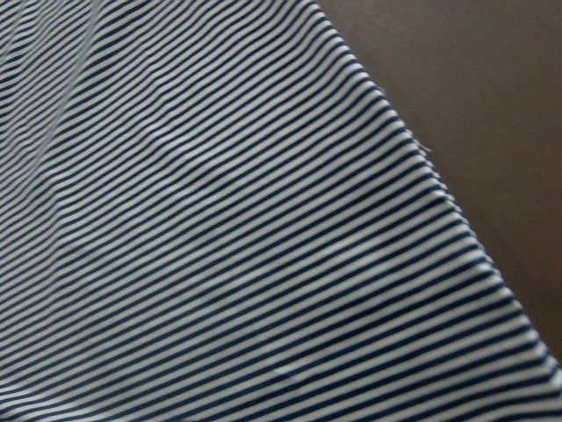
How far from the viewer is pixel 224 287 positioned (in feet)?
0.72

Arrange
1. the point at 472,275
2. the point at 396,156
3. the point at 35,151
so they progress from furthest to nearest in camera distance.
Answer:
the point at 35,151 > the point at 396,156 > the point at 472,275

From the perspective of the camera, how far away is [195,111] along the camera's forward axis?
0.24 meters

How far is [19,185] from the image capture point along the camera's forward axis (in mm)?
294

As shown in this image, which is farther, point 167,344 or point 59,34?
point 59,34

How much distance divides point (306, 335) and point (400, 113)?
120 mm

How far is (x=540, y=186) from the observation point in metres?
0.18

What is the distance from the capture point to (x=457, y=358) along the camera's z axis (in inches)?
6.83

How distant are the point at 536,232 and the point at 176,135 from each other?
0.20 m

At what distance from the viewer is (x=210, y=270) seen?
0.739 ft

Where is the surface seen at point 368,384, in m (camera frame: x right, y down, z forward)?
(0.039, 0.080, 0.185)

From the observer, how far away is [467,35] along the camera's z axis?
0.20m

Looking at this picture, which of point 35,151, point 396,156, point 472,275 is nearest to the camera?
point 472,275

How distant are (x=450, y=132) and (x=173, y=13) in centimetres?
19.0

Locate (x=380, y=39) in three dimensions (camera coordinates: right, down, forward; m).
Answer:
(0.052, -0.090, 0.213)

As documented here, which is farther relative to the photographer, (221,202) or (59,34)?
(59,34)

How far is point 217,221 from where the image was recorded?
22.8cm

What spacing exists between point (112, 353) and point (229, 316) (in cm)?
8.2

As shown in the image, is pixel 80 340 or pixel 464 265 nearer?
pixel 464 265

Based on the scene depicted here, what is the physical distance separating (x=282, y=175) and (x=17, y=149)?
215 mm

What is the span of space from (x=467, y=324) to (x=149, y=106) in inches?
8.57

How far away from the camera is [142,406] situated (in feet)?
0.75

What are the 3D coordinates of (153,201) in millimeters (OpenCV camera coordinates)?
(-78, -5, 246)
